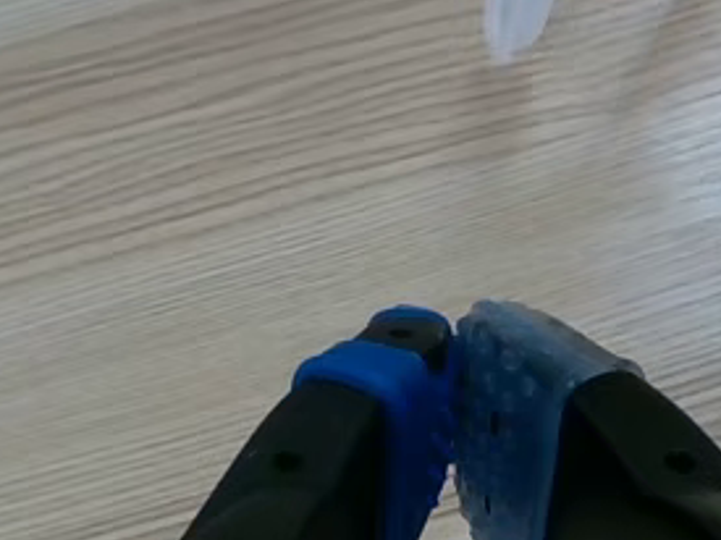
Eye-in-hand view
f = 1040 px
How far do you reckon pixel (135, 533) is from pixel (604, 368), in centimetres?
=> about 16.9 cm
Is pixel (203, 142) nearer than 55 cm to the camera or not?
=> yes
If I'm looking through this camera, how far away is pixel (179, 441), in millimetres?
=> about 247 mm
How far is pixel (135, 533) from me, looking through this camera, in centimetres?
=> about 24.0 cm
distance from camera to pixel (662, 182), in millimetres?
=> about 250 mm
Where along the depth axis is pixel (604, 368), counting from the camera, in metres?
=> about 0.099 m
